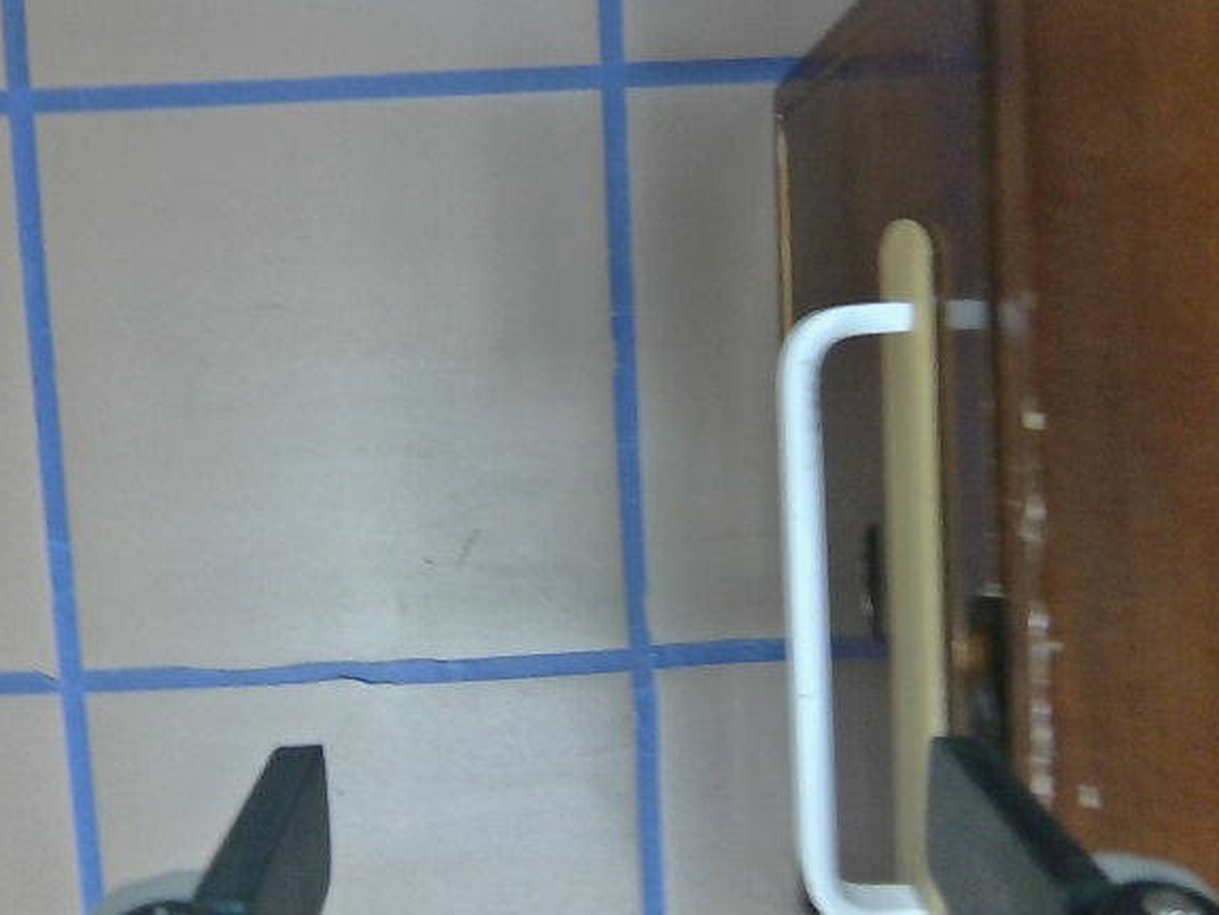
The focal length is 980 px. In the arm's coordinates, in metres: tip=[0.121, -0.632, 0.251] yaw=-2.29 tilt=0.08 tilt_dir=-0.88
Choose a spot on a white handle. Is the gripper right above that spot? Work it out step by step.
White handle: pixel (820, 330)
Going straight down, the gripper lands at: (572, 522)
Offset right in the picture ≈ 0.064 m
Offset up in the picture ≈ 0.074 m
Picture right, in the arm's axes = (cos(yaw), sin(yaw)) = (cos(-2.29), sin(-2.29)) = (-0.659, -0.752)
Picture up, in the arm's axes = (-sin(yaw), cos(yaw)) = (0.752, -0.659)
Move = offset right × picture right + offset up × picture up = 0.064 × (-0.659, -0.752) + 0.074 × (0.752, -0.659) = (0.013, -0.097) m
Goal = tip + move = (0.121, -0.632) + (0.013, -0.097) = (0.134, -0.729) m
Length of the move = √(0.013² + (-0.097)²) = 0.098 m
Lined up (within 0.02 m)? 0.098 ≥ 0.02, so no
